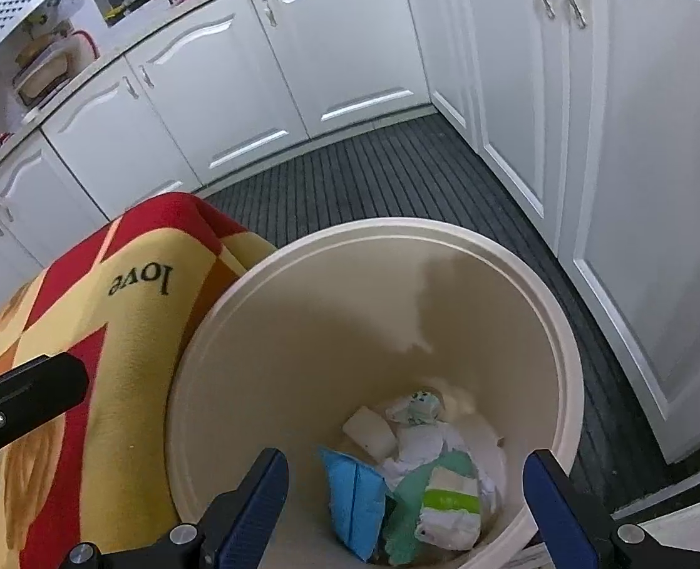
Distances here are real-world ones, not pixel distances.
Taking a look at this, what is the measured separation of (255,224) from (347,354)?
92.6 centimetres

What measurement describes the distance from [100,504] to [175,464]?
68mm

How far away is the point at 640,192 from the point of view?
0.364 m

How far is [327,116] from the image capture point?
1.329 metres

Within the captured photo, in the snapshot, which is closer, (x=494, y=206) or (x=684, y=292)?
(x=684, y=292)

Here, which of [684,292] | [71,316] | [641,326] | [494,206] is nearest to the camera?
[71,316]

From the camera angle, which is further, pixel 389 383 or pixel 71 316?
pixel 389 383

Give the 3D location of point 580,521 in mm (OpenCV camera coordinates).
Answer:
(49, 50, 61)

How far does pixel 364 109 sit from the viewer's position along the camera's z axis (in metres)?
1.324

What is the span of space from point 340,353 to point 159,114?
4.209 feet

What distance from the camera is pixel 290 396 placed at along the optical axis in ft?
1.149

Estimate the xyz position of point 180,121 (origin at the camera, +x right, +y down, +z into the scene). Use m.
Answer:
(-0.625, -0.614, 1.235)

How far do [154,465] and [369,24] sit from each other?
1342 millimetres

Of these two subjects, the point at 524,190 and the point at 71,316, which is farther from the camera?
the point at 524,190

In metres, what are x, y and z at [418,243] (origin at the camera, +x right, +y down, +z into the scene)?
(0.049, -0.031, 0.280)

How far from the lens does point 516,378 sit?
0.264m

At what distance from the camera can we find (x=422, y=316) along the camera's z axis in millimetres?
331

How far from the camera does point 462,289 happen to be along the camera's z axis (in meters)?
0.277

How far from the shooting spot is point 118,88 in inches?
42.13

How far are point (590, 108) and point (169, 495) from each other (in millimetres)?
599

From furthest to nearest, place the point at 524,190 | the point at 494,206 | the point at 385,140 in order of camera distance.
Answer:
the point at 385,140 → the point at 494,206 → the point at 524,190

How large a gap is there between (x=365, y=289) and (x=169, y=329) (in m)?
0.162

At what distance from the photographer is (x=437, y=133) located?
1.240 meters
